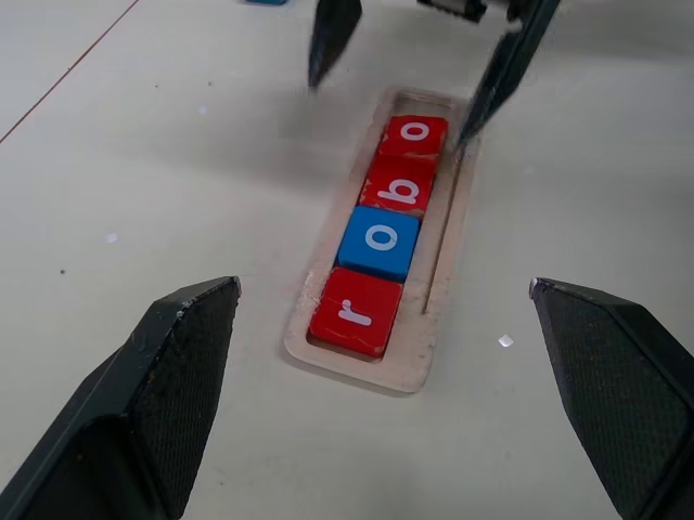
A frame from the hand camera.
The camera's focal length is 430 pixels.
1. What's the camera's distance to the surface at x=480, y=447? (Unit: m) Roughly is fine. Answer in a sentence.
From where the picture was taken, the surface at x=480, y=447 is about 0.15 m away.
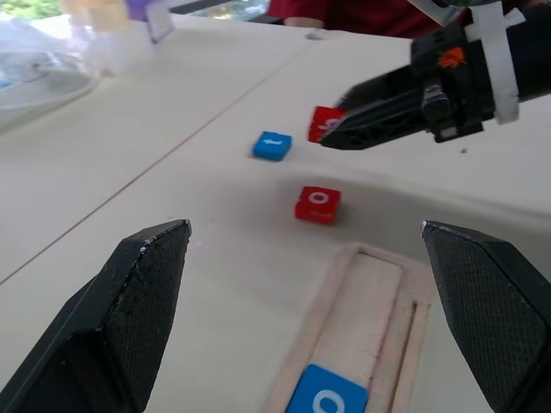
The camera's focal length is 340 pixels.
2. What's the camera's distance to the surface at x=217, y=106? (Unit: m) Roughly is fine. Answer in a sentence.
From where the picture was taken, the surface at x=217, y=106 is about 0.40 m away.
